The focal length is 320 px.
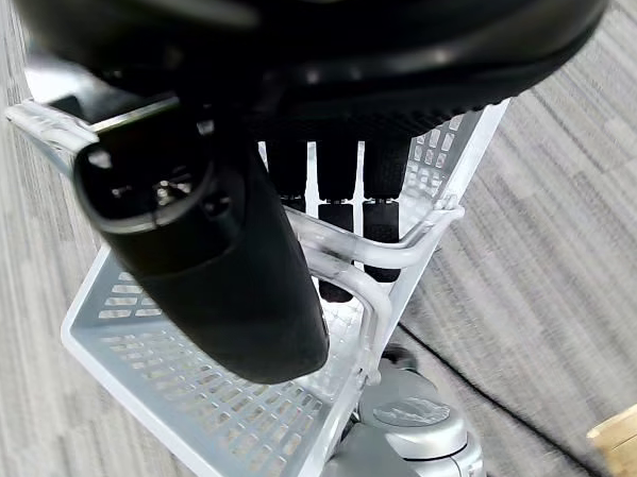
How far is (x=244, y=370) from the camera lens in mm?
87

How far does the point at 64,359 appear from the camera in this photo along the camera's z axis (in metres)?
0.678

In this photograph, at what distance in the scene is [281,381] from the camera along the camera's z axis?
100 mm

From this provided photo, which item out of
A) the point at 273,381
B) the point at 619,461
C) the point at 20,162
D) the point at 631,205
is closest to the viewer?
the point at 273,381

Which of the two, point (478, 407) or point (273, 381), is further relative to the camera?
point (478, 407)

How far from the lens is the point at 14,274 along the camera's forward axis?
749mm

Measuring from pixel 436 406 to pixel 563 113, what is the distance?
682mm

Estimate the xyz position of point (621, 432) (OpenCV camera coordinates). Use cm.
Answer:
(48.3, 31.0, 50.5)

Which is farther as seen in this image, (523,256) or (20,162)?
(20,162)

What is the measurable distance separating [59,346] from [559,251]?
1037 mm

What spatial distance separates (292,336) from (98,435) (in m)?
0.787

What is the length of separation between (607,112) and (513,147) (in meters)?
0.200

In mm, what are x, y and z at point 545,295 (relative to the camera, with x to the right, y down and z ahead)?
(403, 102, 578)

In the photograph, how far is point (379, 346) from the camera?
6.88 inches

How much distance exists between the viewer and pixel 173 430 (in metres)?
0.256

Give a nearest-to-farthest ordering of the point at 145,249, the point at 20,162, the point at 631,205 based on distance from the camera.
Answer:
the point at 145,249, the point at 631,205, the point at 20,162

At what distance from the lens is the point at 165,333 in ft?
1.099

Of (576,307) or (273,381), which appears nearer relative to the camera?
(273,381)

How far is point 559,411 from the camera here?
0.526 meters

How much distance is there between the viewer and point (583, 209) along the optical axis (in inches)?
24.01

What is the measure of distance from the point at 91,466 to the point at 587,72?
1282 mm

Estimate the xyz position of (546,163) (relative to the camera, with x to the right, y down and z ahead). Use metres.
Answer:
(0.447, -0.148, 0.640)

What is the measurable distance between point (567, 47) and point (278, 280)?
2.78 inches
